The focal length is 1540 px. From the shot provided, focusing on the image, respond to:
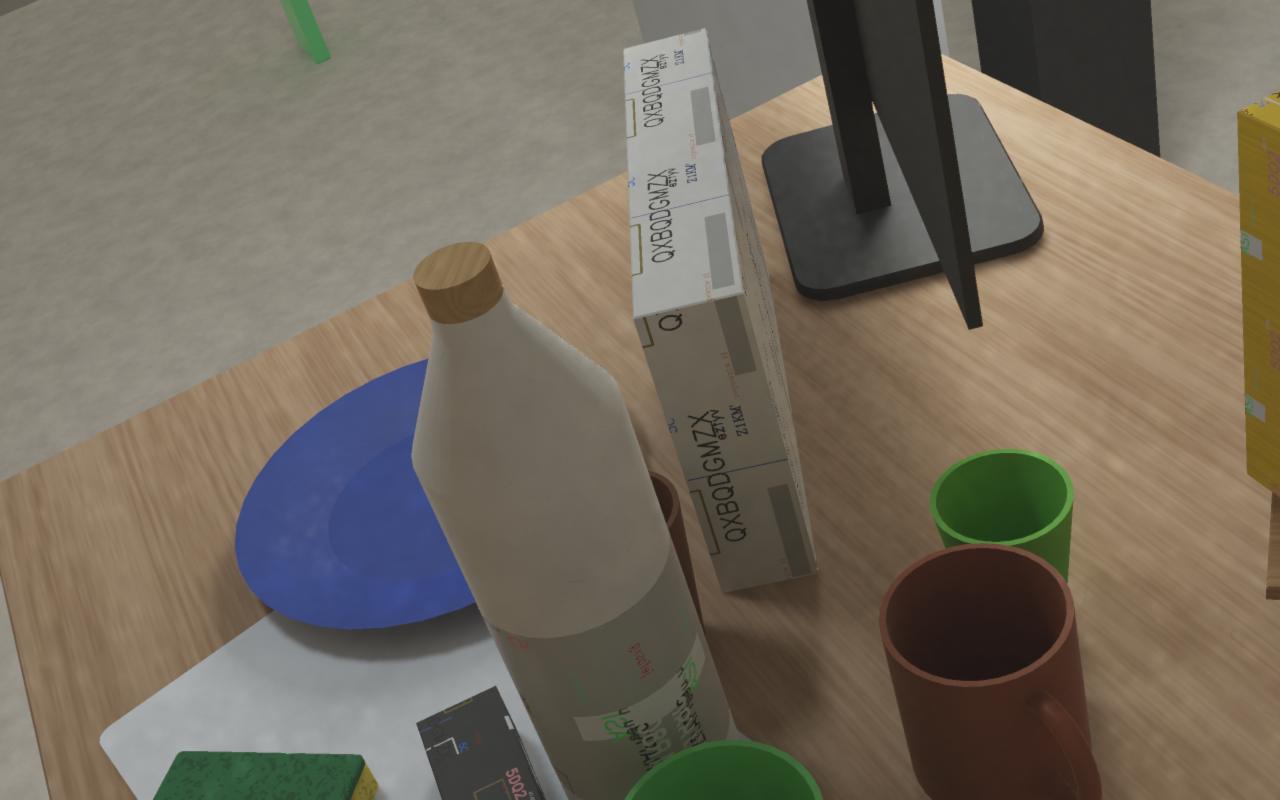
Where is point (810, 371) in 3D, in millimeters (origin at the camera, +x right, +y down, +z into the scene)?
(108, -18, 974)

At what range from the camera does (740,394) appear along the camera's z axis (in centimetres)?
75.8

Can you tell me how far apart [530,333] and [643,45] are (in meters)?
0.43

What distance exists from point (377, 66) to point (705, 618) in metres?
3.03

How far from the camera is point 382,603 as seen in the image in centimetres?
88.9

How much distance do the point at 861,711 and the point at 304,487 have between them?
41.8cm

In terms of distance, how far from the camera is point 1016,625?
28.09 inches

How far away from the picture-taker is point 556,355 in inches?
23.15

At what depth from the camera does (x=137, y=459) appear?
1.10 metres

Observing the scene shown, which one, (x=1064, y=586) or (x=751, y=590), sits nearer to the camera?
(x=1064, y=586)

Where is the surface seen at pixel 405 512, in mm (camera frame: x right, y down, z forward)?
(-147, 70, 963)

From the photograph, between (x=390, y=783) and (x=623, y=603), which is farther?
(x=390, y=783)

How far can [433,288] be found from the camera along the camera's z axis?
0.56m

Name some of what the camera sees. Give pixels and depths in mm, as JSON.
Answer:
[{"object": "bottle", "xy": [559, 535], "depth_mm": 594}, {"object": "box", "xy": [711, 316], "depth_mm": 729}]

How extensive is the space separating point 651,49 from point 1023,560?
0.43 m

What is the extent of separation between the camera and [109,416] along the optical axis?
2.73 meters

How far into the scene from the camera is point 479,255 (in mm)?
568

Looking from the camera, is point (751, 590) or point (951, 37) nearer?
point (751, 590)
